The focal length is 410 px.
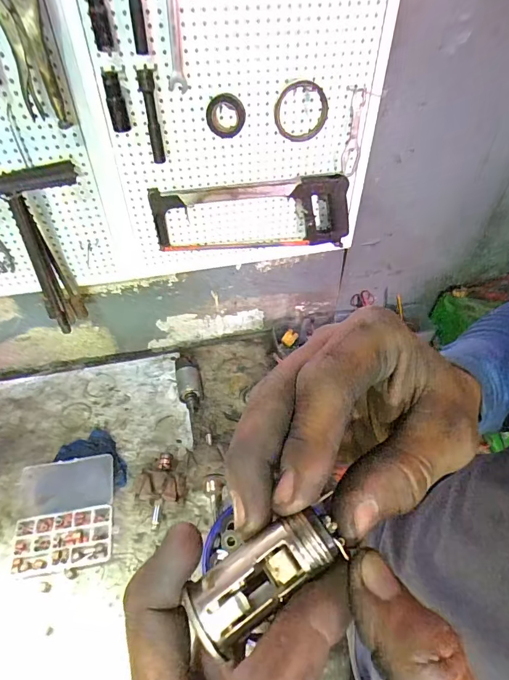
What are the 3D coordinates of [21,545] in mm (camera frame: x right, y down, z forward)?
(-428, 377, 758)

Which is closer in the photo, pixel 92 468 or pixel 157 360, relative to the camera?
pixel 92 468

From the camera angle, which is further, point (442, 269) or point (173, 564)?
point (442, 269)

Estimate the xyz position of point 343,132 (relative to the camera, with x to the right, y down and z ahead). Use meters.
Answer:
(0.168, -0.389, 0.778)

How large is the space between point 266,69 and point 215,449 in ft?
2.159

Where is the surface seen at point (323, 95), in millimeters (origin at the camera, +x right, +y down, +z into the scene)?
(119, -418, 707)

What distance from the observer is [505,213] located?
1106 millimetres

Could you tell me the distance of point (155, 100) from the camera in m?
0.656

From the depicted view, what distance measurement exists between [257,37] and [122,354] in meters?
0.786

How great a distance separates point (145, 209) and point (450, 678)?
0.807m

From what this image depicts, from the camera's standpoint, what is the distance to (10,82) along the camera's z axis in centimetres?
60.3

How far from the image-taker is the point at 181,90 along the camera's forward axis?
65.2 centimetres

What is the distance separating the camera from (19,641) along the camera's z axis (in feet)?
2.205

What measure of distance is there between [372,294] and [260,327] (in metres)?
0.328

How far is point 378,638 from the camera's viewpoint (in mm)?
114

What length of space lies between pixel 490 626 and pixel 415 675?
194mm

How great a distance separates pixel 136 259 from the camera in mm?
873

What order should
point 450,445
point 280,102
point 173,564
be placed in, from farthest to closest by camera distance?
point 280,102
point 450,445
point 173,564

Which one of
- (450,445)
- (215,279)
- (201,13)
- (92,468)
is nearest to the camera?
(450,445)

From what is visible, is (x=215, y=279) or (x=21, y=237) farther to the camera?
(x=215, y=279)

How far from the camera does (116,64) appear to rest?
0.613 metres

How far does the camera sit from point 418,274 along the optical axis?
45.68 inches
